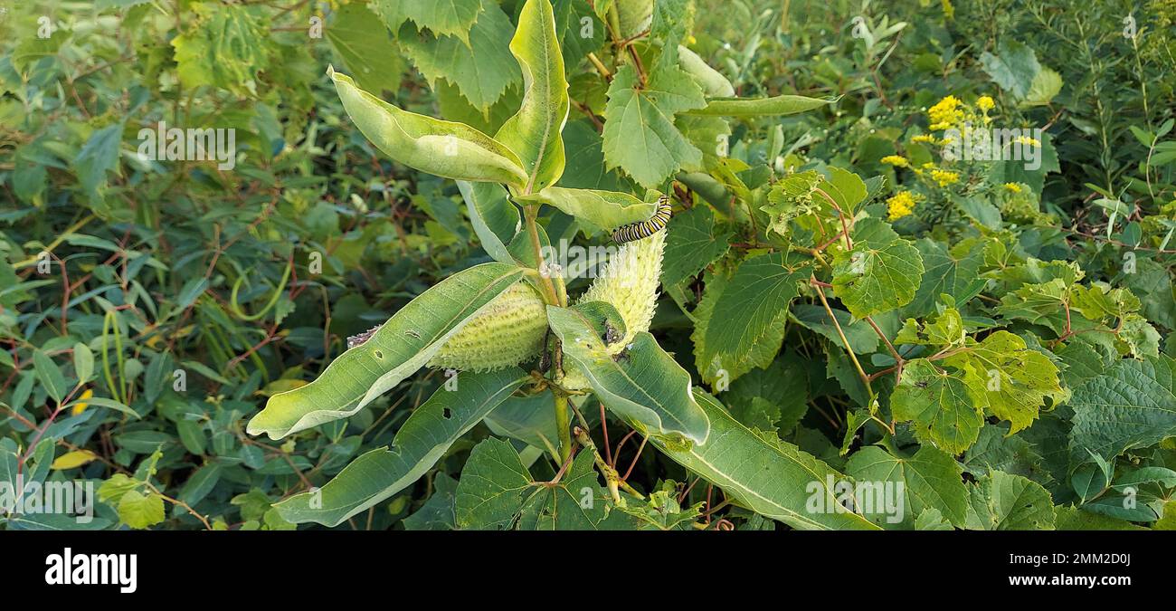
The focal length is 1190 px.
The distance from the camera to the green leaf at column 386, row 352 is 58 cm.
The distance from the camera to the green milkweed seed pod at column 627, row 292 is 63 cm.
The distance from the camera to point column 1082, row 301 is 74 cm.
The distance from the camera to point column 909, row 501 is 68 cm.
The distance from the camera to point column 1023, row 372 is 67 cm.
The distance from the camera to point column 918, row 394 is 68 cm.
